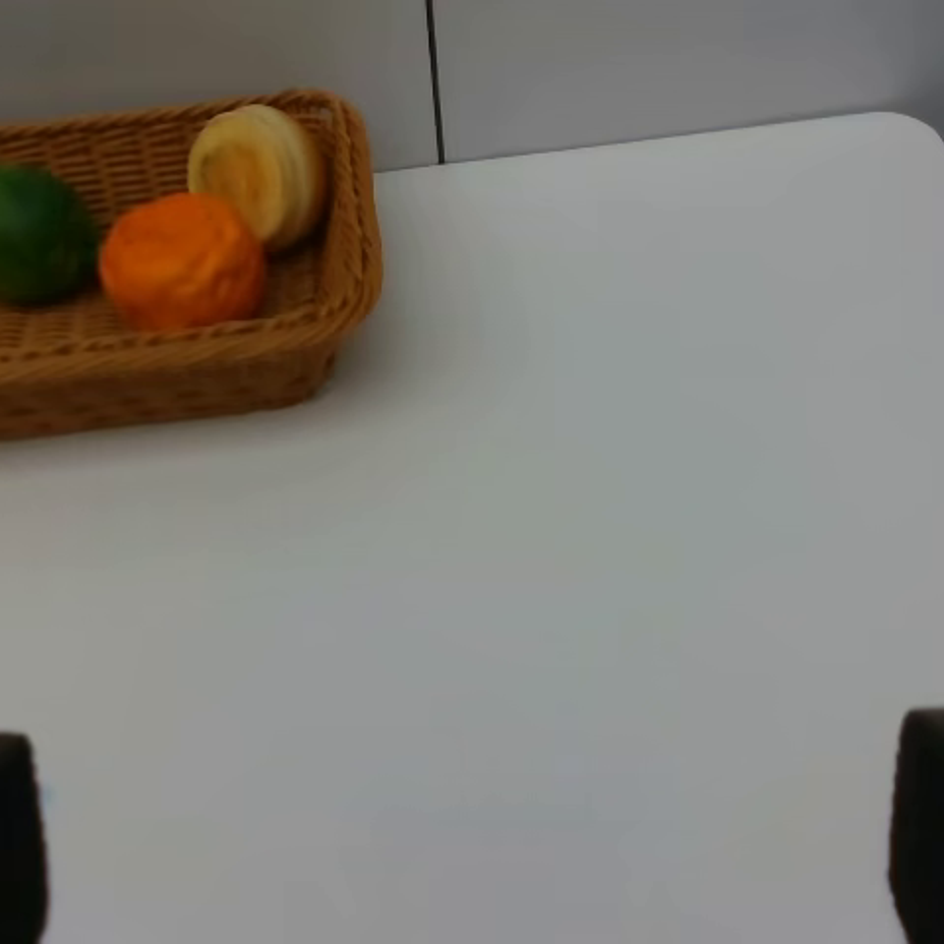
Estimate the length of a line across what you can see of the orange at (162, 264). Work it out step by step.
True size ~ 7.5 cm
Edges: (100, 277), (261, 246)
Apparent size = sqrt((261 - 100)**2 + (277 - 246)**2) = 164 px
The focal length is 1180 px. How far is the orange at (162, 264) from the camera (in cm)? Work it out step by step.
Distance = focal length * true size / apparent size = 1180 * 7.5 / 164 = 54.0 cm
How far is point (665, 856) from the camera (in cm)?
38.3
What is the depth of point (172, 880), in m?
0.39
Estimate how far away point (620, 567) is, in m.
0.47
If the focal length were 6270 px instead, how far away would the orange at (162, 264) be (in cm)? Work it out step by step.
Distance = focal length * true size / apparent size = 6270 * 7.5 / 164 = 286.7 cm
